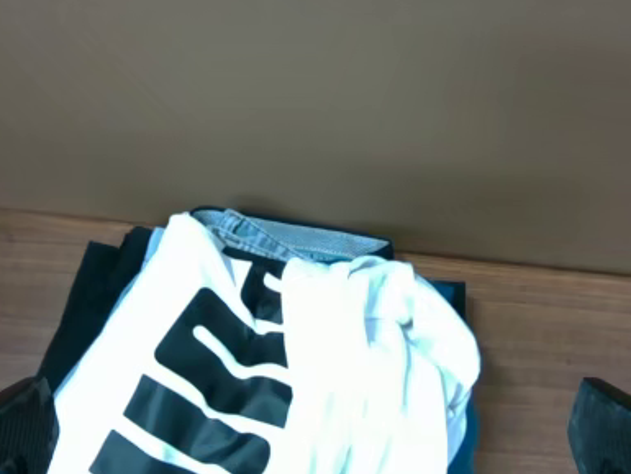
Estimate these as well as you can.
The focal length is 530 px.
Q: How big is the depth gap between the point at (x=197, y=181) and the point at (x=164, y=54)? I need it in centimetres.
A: 12
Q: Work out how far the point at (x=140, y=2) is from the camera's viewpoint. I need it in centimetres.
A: 26
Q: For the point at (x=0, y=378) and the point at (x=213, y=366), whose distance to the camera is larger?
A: point at (x=0, y=378)
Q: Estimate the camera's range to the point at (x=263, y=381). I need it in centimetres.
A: 27
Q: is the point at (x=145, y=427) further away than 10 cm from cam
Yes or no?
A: Yes
